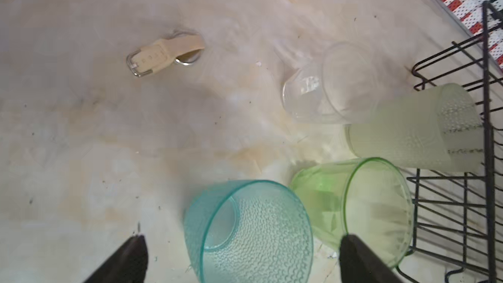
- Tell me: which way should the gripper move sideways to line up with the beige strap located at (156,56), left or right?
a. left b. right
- a
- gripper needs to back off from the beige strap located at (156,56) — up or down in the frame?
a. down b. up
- a
